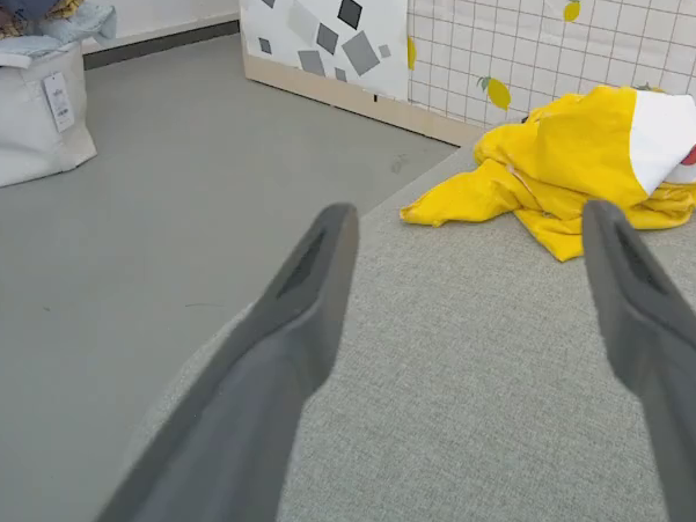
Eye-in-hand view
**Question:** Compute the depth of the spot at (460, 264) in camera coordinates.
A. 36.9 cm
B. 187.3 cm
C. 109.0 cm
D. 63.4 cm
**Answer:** A

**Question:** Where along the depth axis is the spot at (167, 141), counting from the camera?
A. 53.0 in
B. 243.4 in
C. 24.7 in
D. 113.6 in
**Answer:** A

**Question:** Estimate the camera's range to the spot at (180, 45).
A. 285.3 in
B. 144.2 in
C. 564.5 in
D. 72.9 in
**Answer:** D

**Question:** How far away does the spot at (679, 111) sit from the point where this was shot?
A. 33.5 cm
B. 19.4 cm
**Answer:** A

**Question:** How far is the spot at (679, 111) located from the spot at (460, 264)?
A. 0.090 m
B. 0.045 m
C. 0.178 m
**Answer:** C

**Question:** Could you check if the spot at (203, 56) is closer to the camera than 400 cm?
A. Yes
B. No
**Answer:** A

